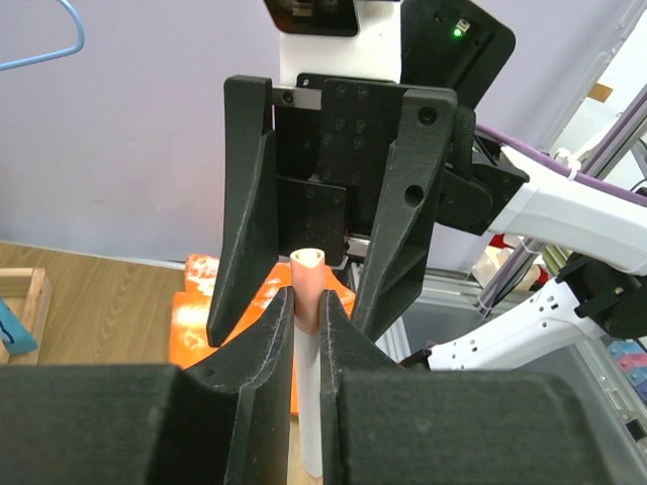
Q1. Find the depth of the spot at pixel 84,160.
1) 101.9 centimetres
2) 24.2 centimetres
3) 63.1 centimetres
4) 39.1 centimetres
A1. 3) 63.1 centimetres

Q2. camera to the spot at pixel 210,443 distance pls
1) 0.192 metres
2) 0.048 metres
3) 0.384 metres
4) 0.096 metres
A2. 2) 0.048 metres

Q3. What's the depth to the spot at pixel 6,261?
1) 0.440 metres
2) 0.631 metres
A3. 2) 0.631 metres

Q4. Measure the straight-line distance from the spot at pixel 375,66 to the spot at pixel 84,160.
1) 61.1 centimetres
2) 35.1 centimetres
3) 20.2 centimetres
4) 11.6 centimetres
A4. 1) 61.1 centimetres

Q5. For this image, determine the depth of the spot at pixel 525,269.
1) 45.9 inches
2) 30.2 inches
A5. 2) 30.2 inches

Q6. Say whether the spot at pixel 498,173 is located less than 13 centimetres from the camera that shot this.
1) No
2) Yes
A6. 1) No

